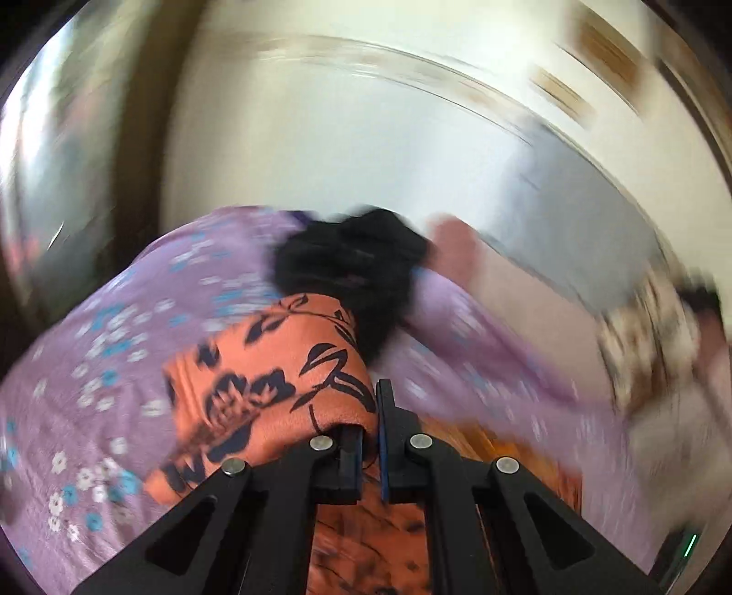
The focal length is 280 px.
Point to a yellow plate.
No yellow plate in view, so I can't say.
How long would a straight line from the spot at <177, 201> to the spot at <547, 296> be, in m?
The distance from the spot at <177, 201> to the spot at <547, 296> is 1.171 metres.
Range to the orange garment located at <284, 366>, in m?
Measured from the camera, the orange garment located at <284, 366> is 0.115 metres away.
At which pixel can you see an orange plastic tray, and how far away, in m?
I don't see any orange plastic tray in this image.
0.44 metres: is the spot at <574, 289> farther than that from the camera?
yes
